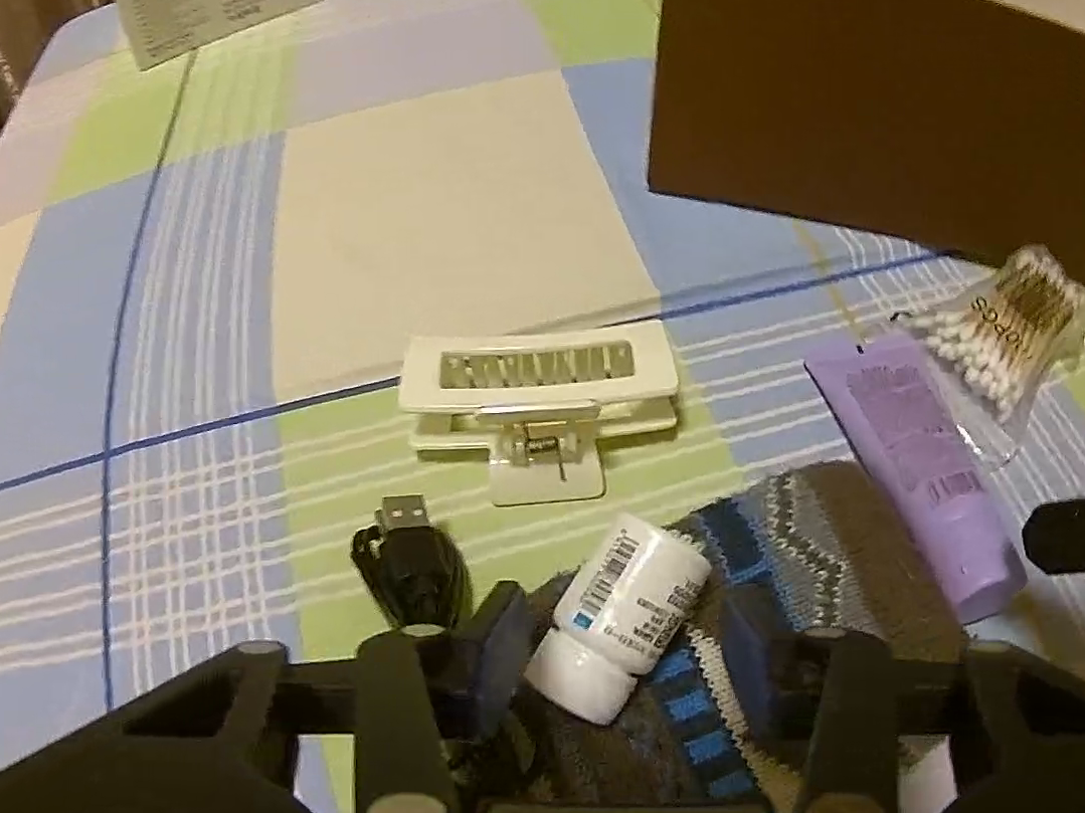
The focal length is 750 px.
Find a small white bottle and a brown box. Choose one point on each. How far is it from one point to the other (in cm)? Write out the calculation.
Small white bottle: pixel (634, 592), depth ≈ 16.6 cm
Brown box: pixel (896, 43), depth ≈ 22.6 cm
Gap in the image plane ≈ 19.3 cm
Depth gap = 22.6 - 16.6 = 6.0 cm
Straight-line distance = √(gap in the image plane² + depth gap²) = √(19.3² + 6.0²) = 20.2 cm
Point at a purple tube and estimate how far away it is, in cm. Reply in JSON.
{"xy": [890, 415], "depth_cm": 23.8}
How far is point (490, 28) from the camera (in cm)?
38.6
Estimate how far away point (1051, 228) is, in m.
0.277
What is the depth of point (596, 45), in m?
0.378
